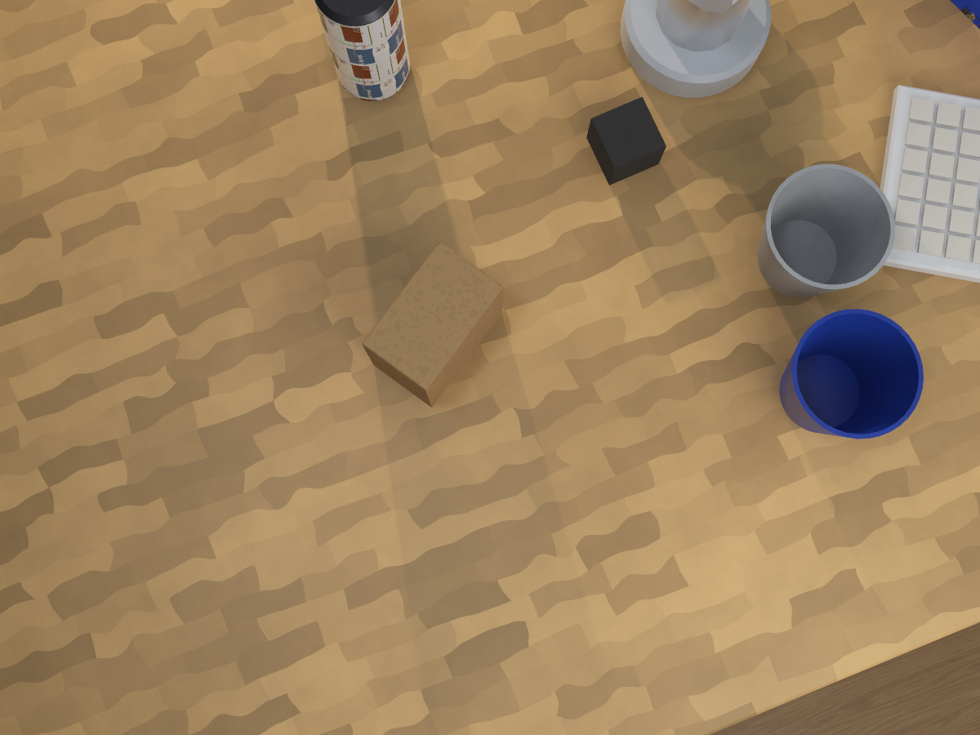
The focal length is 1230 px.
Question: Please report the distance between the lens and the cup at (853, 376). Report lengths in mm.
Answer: 853

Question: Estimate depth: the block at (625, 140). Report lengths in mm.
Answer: 842

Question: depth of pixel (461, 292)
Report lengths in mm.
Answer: 776

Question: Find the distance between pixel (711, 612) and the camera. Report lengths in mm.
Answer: 831

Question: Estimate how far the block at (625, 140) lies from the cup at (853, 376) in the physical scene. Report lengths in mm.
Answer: 226

